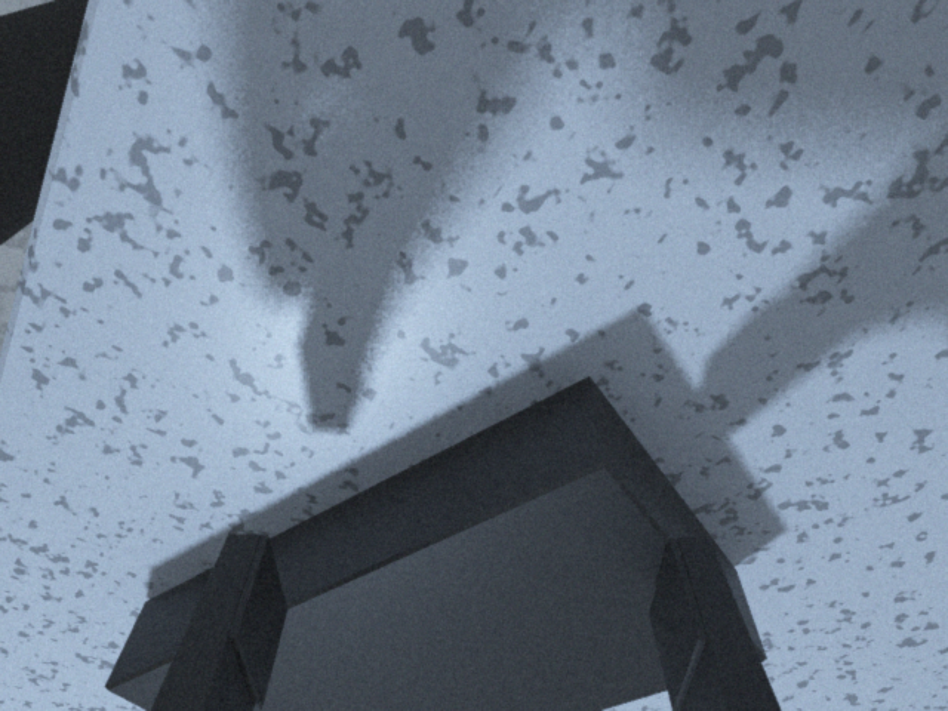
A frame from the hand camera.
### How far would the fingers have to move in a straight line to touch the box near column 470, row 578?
0.3 inches

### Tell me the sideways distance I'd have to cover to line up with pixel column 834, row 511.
3.2 inches right

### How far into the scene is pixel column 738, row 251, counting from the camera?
4.4 inches

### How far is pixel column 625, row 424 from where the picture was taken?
5.2 inches

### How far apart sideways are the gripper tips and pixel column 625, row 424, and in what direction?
1.2 inches right

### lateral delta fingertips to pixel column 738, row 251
1.8 inches right

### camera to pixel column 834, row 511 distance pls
5.8 inches

